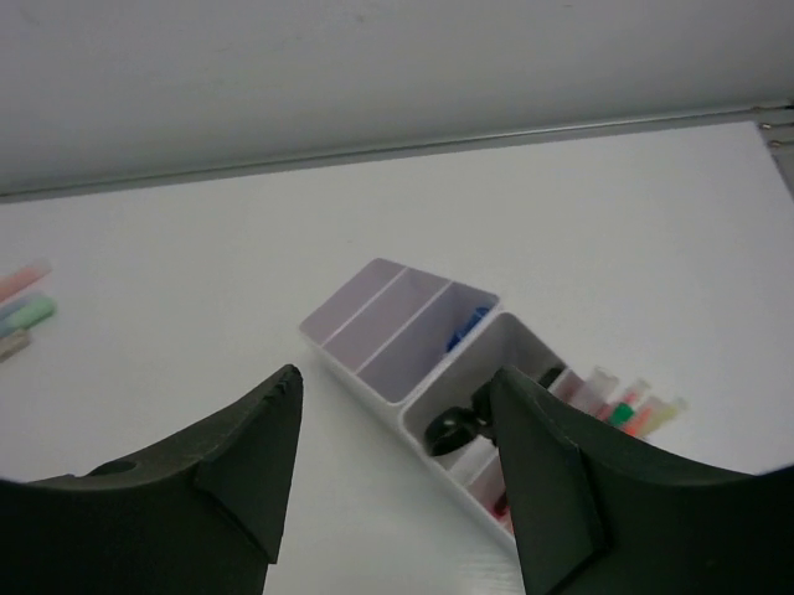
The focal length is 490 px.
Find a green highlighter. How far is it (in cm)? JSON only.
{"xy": [40, 309], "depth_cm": 55.5}
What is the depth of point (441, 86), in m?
0.589
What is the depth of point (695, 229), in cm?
45.1
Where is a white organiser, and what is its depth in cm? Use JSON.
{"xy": [367, 312], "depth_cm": 36.7}
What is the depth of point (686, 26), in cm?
51.1
